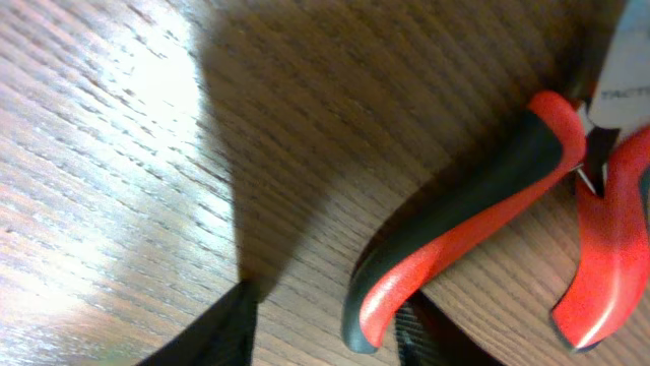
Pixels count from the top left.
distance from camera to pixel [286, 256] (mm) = 88
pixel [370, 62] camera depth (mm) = 59
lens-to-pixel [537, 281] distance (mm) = 99
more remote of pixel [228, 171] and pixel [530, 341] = pixel [530, 341]
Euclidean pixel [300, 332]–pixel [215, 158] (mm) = 70
